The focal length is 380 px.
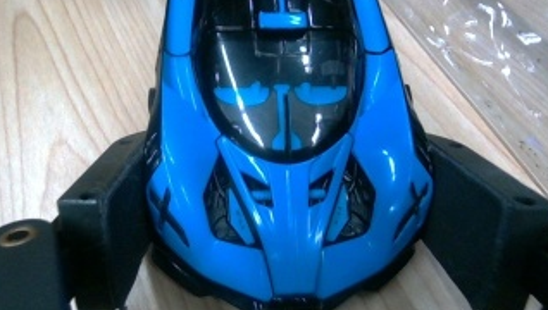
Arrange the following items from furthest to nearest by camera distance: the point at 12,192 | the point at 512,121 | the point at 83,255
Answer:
the point at 512,121
the point at 12,192
the point at 83,255

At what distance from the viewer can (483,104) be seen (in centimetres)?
12.5

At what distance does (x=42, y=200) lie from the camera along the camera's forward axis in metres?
0.10

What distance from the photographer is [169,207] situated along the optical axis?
73 mm

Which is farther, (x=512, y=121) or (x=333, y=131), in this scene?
(x=512, y=121)

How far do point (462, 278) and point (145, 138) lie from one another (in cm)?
7.2

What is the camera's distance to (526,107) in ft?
0.41

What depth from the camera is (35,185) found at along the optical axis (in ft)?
0.34

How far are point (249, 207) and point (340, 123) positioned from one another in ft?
0.08

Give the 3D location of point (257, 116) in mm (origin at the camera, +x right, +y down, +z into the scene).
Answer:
(-4, -8, 77)

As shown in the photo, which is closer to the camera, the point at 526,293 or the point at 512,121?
the point at 526,293

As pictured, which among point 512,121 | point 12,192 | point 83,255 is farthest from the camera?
point 512,121

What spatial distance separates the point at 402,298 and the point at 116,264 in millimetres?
71

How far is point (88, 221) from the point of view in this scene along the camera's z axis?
6.1 cm

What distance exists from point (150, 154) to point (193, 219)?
0.055 feet

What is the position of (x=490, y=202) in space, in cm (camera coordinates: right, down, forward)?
(3.8, 0.8, 6.9)

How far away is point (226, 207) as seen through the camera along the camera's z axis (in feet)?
0.24

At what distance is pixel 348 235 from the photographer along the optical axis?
0.07 meters

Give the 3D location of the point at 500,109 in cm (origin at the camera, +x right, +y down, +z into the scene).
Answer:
(7.2, -1.5, 12.4)

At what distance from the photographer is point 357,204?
0.250 feet

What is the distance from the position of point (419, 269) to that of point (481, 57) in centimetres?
7.8
